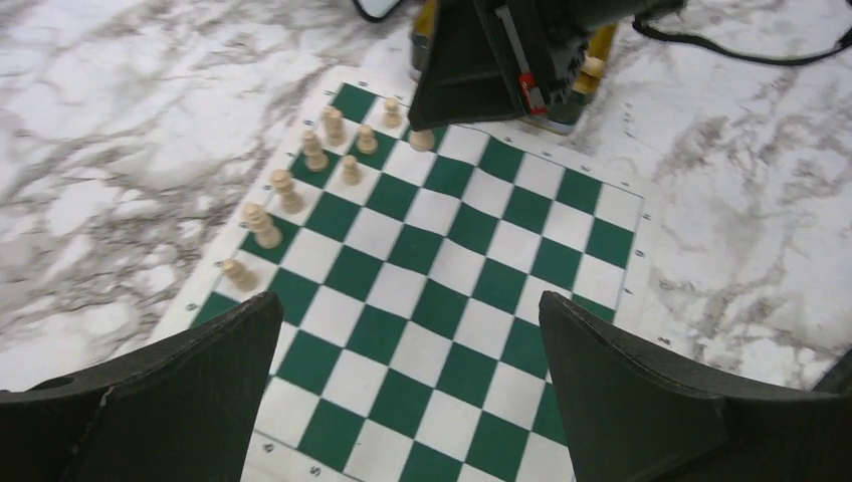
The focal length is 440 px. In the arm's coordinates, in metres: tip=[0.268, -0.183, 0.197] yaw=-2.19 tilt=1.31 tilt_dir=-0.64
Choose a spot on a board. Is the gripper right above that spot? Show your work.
Board: pixel (412, 266)
Spot straight below the gripper: (404, 378)
Error right in the image ≈ 0.005 m
Error up in the image ≈ 0.086 m
Image right, in the arm's axes = (cos(yaw), sin(yaw)) = (cos(-2.19), sin(-2.19)) = (-0.580, -0.814)
Image up, in the arm's axes = (-sin(yaw), cos(yaw)) = (0.814, -0.580)
Move = error right * image right + error up * image up = 0.005 * (-0.580, -0.814) + 0.086 * (0.814, -0.580) = (0.067, -0.054) m
Target = tip + move = (0.268, -0.183) + (0.067, -0.054) = (0.335, -0.237) m
Length of the move = sqrt(0.067^2 + (-0.054)^2) = 0.086 m
Lined up (within 0.02 m)? 0.086 >= 0.02, so no
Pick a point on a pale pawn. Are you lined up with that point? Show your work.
Pale pawn: pixel (282, 183)
Spot straight below the gripper: (404, 378)
Error right in the image ≈ -0.092 m
Error up in the image ≈ 0.132 m
Image right, in the arm's axes = (cos(yaw), sin(yaw)) = (cos(-2.19), sin(-2.19)) = (-0.580, -0.814)
Image up, in the arm's axes = (-sin(yaw), cos(yaw)) = (0.814, -0.580)
Move = error right * image right + error up * image up = -0.092 * (-0.580, -0.814) + 0.132 * (0.814, -0.580) = (0.161, -0.002) m
Target = tip + move = (0.268, -0.183) + (0.161, -0.002) = (0.429, -0.185) m
Length of the move = sqrt(0.161^2 + (-0.002)^2) = 0.161 m
Lined up (within 0.02 m)? 0.161 >= 0.02, so no
